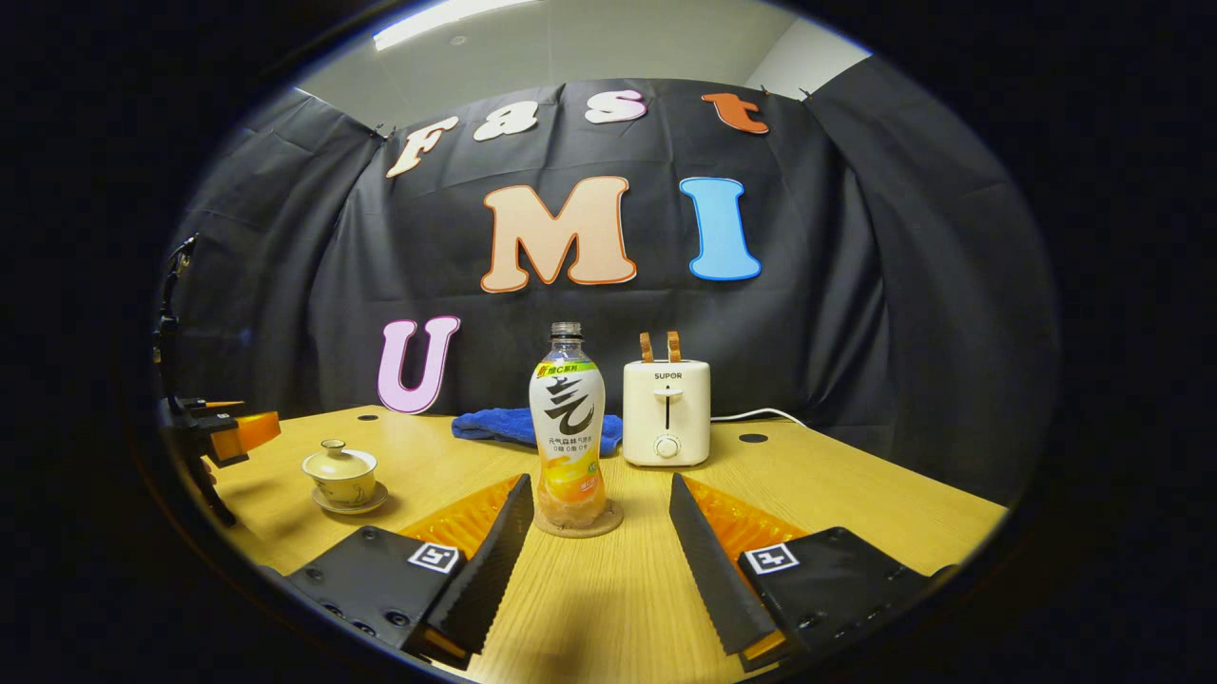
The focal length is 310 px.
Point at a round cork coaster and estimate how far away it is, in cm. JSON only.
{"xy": [606, 521], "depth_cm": 26.1}
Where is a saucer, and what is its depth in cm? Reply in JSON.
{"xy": [382, 490], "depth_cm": 24.1}
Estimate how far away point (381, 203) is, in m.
0.833
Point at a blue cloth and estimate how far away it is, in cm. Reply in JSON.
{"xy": [496, 424], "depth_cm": 53.5}
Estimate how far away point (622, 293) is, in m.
0.749
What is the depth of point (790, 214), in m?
0.701
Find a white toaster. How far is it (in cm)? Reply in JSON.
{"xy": [666, 388], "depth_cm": 41.1}
